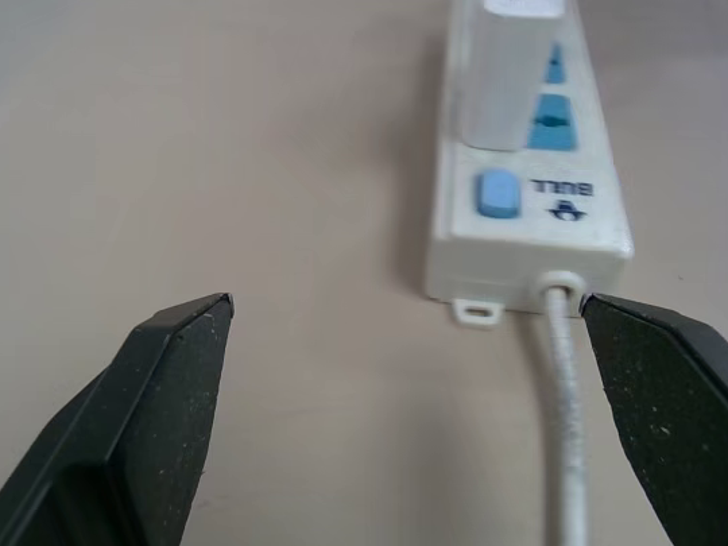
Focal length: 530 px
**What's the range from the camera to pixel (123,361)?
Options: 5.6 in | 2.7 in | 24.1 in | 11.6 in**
2.7 in

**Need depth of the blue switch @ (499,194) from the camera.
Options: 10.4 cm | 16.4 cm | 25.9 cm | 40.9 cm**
16.4 cm

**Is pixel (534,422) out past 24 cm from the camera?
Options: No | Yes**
No

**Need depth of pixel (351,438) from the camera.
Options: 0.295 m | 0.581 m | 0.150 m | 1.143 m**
0.150 m

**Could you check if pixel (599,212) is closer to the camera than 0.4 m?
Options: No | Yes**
Yes

